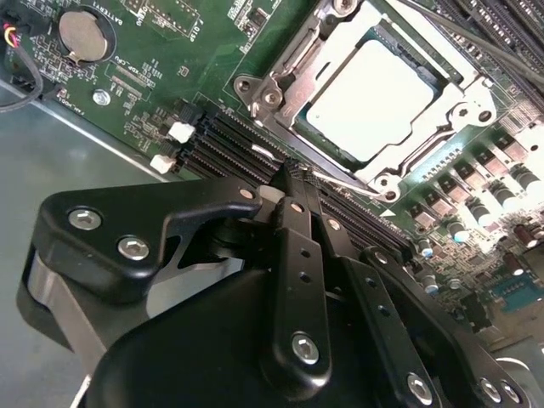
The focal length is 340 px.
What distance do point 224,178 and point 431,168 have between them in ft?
0.363

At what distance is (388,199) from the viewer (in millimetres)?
179

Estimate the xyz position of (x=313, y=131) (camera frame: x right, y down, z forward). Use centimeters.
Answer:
(2.0, -3.4, 16.0)

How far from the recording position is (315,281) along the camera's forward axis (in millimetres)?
83

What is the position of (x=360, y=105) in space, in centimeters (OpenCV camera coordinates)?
(3.9, -4.2, 14.5)

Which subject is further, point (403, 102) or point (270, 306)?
point (403, 102)

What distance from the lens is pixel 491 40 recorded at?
13.1 centimetres

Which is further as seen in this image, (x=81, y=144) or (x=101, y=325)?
(x=81, y=144)

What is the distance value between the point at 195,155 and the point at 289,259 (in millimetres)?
100

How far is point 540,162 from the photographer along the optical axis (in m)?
0.162

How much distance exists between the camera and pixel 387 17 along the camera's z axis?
12.6 centimetres

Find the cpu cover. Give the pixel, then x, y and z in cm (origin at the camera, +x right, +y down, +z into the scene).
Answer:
(285,72), at (0.6, -5.4, 14.1)

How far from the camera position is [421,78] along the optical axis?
0.448 feet

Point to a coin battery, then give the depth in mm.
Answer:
[81, 34], 139 mm

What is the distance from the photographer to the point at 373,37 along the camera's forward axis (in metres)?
0.132

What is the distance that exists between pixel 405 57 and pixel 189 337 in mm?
133

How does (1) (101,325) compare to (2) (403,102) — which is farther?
(2) (403,102)

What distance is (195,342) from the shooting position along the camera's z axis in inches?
2.42

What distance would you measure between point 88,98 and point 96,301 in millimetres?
129

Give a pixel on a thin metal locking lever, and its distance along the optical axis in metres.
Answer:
(342,182), 0.176 metres
